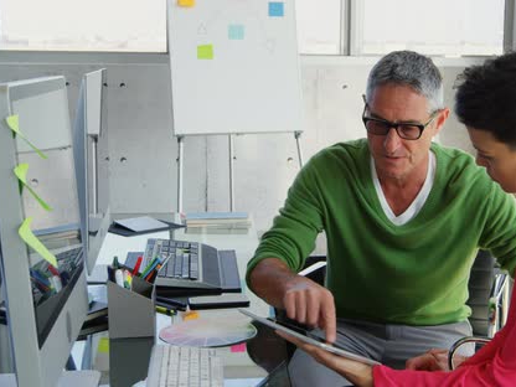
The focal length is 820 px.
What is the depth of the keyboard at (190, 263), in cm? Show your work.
Edge pixels: (125, 264), (239, 271)
Real size across the view ~ 28.8 cm
Apparent size = sqrt((239 - 125)**2 + (271 - 264)**2) = 114 px
Depth = focal length * real size / apparent size = 820 * 28.8 / 114 = 207.2 cm
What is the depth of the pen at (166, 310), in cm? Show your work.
Edge pixels: (155, 308), (176, 314)
Real size across the view ~ 4.7 cm
Apparent size = sqrt((176 - 155)**2 + (314 - 308)**2) = 22 px
Depth = focal length * real size / apparent size = 820 * 4.7 / 22 = 175.2 cm
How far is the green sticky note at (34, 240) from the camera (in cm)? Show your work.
Edge pixels: (23, 219), (56, 268)
Real size across the view ~ 7.1 cm
Apparent size = sqrt((56 - 23)**2 + (268 - 219)**2) = 59 px
Depth = focal length * real size / apparent size = 820 * 7.1 / 59 = 98.7 cm
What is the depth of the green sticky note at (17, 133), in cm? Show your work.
Edge pixels: (11, 114), (41, 158)
Real size across the view ~ 6.3 cm
Apparent size = sqrt((41 - 11)**2 + (158 - 114)**2) = 53 px
Depth = focal length * real size / apparent size = 820 * 6.3 / 53 = 97.5 cm
